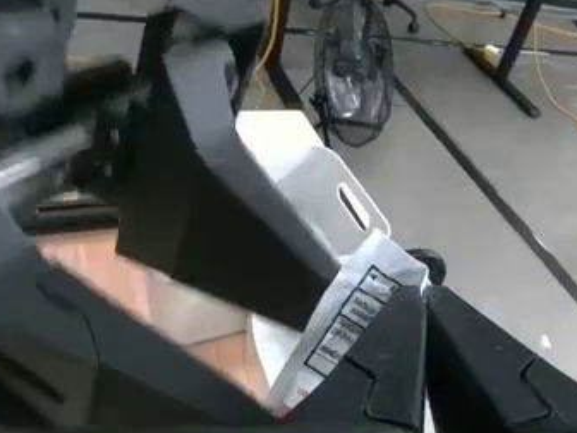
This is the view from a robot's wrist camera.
- Do you think the spot at [107, 167] or the spot at [502, 86] is closer to the camera? Answer in a sentence.
- The spot at [107, 167] is nearer.
- Of the spot at [222, 387] and the spot at [334, 14], which one is farther from the camera? Answer in a sentence.
- The more distant is the spot at [334, 14].
- Depth to the spot at [504, 189], please. A rough figure will do. Answer in a sentence.
- It's about 226 centimetres away.
